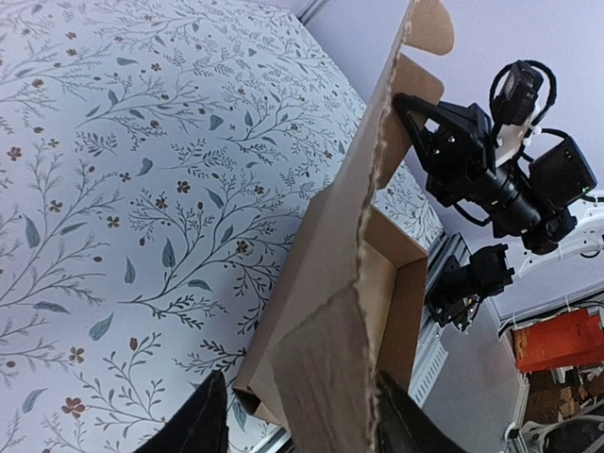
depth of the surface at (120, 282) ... 26 cm
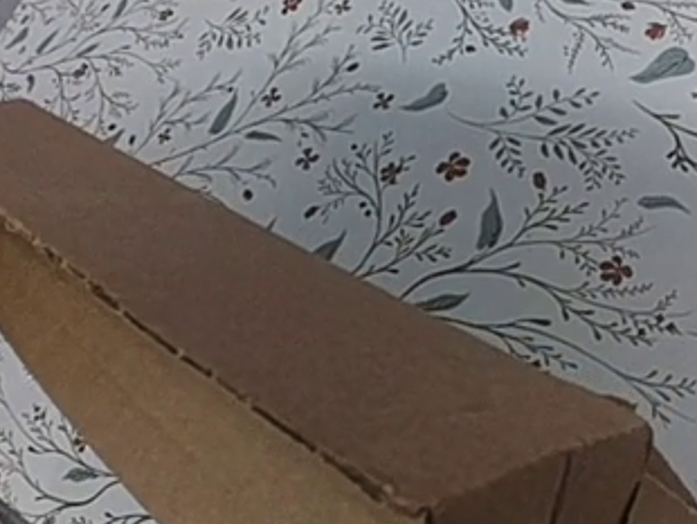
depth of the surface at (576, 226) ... 35 cm
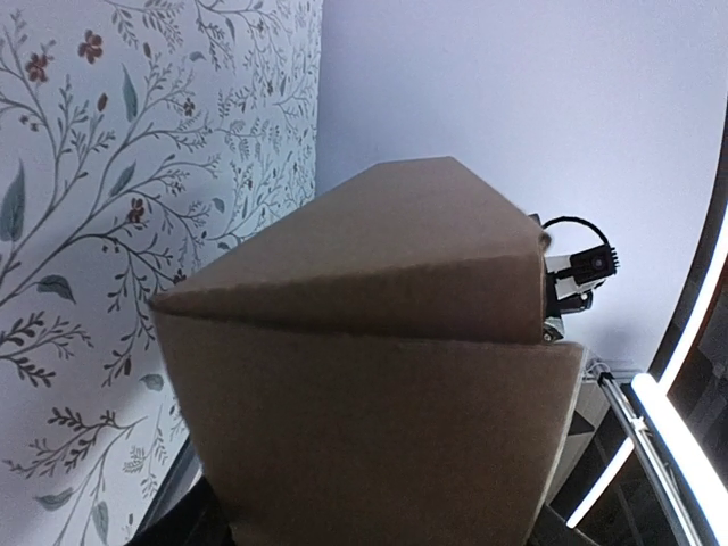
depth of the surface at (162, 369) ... 23 cm
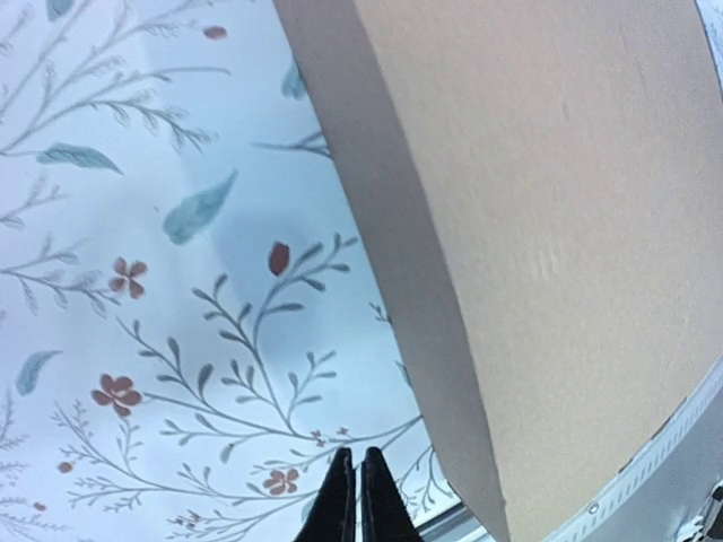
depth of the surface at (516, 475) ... 10 cm
